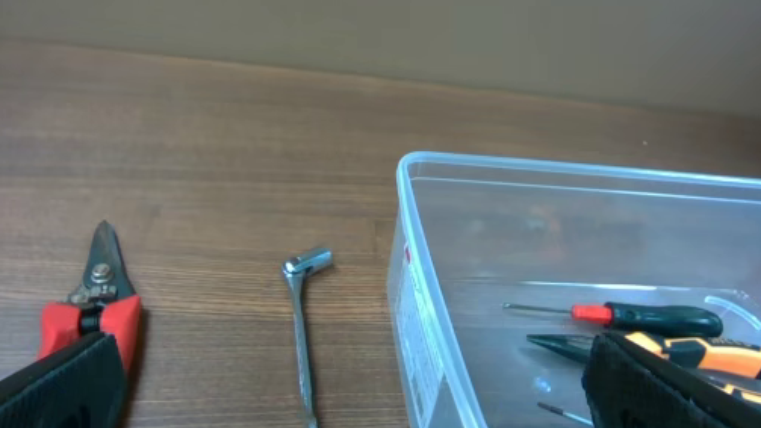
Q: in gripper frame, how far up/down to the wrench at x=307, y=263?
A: 119 mm down
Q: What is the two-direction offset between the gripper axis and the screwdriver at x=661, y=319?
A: 200 mm to the right, 149 mm down
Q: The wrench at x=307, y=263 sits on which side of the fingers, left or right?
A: left
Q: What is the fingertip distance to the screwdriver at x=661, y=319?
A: approximately 306 mm
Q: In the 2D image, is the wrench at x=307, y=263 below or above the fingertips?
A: above
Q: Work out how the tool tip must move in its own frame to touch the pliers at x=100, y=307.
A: 144 mm to the left, 111 mm down, 144 mm forward
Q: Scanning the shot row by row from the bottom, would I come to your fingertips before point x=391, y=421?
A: no
